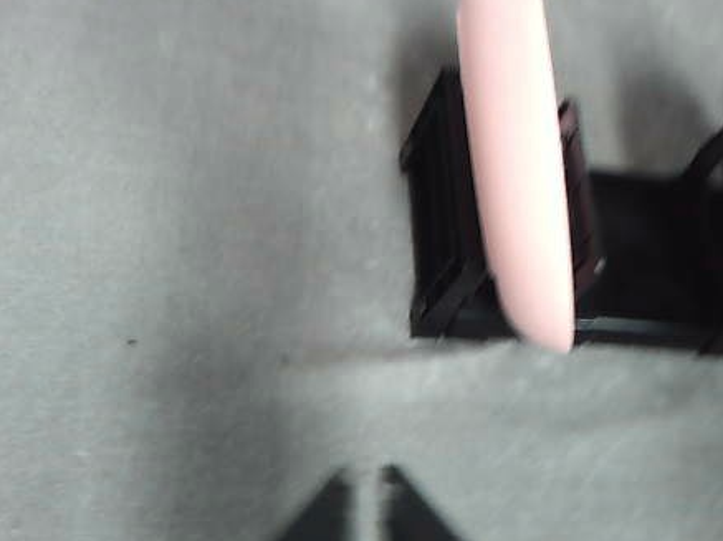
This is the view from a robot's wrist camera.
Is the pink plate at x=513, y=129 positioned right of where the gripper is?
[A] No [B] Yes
B
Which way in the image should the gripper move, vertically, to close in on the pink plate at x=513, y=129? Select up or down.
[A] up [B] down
A
